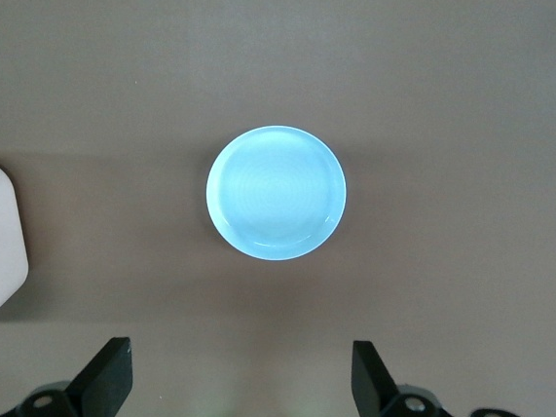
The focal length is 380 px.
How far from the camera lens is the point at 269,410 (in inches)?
24.93

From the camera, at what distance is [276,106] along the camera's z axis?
0.482 meters

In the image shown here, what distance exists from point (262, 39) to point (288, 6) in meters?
0.048

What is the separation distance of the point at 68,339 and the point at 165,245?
0.756ft

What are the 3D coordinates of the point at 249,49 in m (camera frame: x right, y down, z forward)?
(-0.035, -0.195, 0.461)

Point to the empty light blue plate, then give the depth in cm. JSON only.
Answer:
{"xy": [276, 192], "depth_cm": 51.3}

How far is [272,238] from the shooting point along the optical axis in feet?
1.750

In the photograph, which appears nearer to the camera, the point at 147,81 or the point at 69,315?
the point at 147,81

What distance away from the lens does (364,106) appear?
48.6 centimetres

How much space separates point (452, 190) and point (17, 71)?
58.6cm

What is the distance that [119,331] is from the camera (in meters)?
0.576

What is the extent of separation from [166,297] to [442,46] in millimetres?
507

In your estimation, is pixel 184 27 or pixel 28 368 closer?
pixel 184 27

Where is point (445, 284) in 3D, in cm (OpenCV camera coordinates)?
(25.3, 11.6, 57.0)

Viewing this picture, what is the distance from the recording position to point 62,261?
1.762 feet

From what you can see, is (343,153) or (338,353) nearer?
(343,153)

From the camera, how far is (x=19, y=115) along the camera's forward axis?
1.550 feet

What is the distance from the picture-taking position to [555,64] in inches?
18.88
